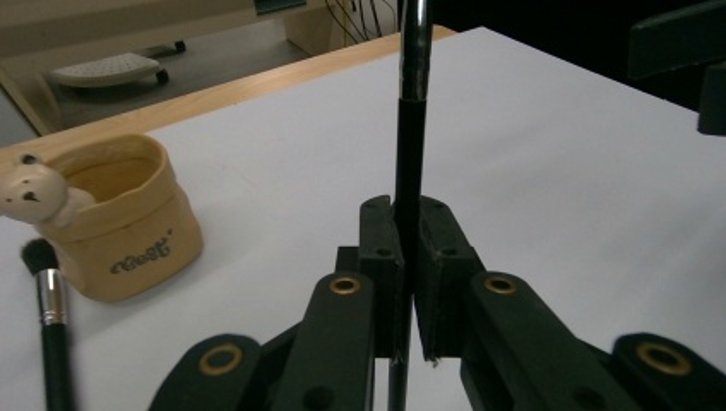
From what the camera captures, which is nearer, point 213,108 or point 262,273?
point 262,273

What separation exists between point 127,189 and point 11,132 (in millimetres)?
1262

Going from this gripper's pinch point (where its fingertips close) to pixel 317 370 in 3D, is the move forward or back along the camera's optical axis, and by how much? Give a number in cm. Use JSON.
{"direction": "back", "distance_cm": 6.1}

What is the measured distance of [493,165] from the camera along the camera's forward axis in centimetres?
33.5

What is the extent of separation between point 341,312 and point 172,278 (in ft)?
0.75

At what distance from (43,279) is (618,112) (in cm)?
52.5

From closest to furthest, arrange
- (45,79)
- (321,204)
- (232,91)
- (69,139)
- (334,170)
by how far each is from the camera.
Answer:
(321,204) < (334,170) < (69,139) < (232,91) < (45,79)

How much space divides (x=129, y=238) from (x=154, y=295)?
5.1cm

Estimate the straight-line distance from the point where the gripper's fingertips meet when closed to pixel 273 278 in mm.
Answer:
160

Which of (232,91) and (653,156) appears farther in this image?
(232,91)

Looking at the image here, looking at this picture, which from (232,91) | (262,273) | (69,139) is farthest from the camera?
(232,91)

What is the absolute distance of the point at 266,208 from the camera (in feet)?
0.98

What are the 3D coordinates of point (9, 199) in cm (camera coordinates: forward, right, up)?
(16.8, -16.1, 0.3)

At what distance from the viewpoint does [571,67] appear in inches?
18.44

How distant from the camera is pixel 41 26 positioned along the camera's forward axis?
1.05 meters

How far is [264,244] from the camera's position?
0.27m

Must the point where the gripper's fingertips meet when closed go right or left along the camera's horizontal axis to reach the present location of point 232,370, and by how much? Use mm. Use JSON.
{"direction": "left", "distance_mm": 29}

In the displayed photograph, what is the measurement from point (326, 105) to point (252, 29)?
2057mm

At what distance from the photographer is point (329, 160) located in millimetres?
340

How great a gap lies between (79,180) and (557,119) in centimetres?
41.8

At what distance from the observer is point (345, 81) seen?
44.7cm

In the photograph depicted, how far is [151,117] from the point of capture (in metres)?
0.43

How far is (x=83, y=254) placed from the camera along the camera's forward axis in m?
0.20

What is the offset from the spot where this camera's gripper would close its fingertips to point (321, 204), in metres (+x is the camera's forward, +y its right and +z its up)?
(0.186, -0.044, 0.008)

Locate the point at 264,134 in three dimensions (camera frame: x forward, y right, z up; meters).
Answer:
(0.369, -0.099, 0.071)

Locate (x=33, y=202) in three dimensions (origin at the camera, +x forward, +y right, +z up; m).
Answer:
(0.171, -0.153, 0.001)

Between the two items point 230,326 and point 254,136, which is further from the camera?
point 254,136
